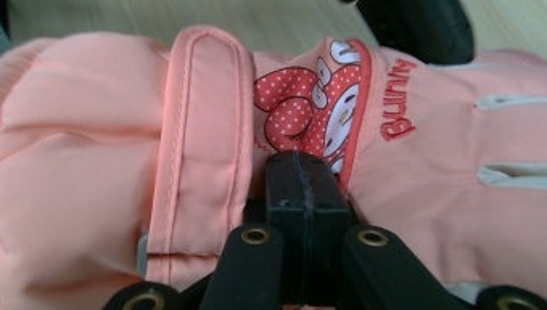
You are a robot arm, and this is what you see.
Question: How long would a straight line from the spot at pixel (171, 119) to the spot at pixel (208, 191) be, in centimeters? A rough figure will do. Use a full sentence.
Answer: As the crow flies, the spot at pixel (171, 119) to the spot at pixel (208, 191) is 2 cm.

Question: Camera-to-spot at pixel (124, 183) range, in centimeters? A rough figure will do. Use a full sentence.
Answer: The depth of the spot at pixel (124, 183) is 8 cm.

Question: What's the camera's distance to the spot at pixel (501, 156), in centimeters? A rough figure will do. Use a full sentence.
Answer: The spot at pixel (501, 156) sits 9 cm from the camera.

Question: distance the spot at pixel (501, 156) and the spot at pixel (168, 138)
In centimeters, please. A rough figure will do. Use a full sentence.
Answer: The Euclidean distance from the spot at pixel (501, 156) to the spot at pixel (168, 138) measures 8 cm.

